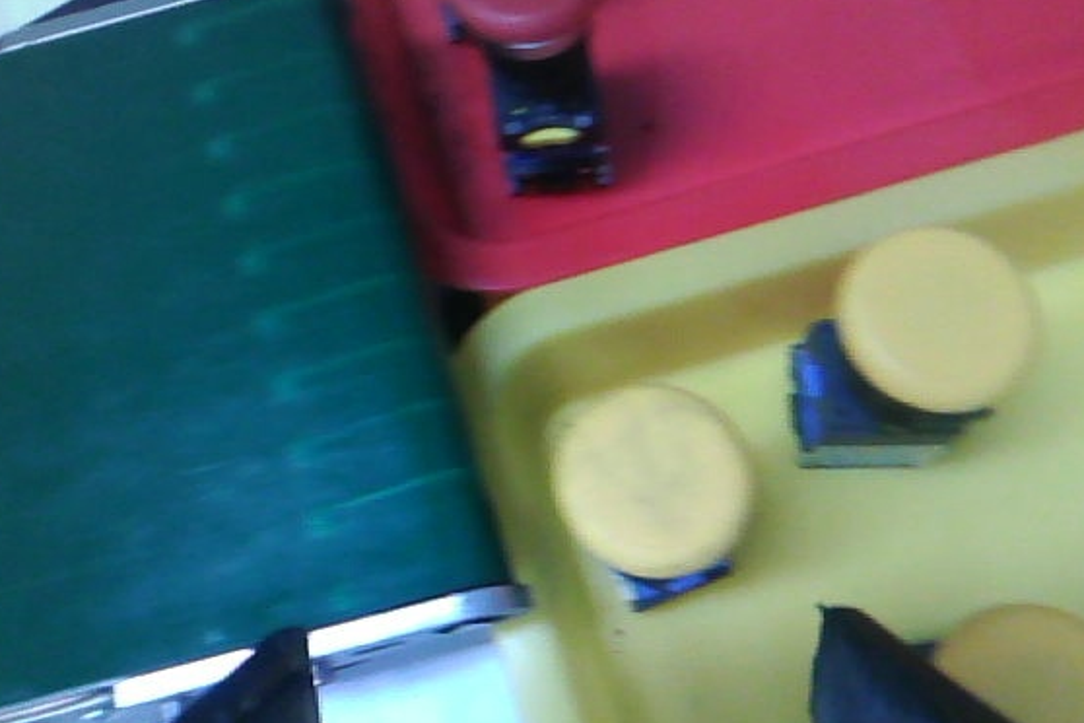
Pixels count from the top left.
Question: Let's figure out how wide the yellow button at <939, 315> is. Round it.
Answer: 0.04 m.

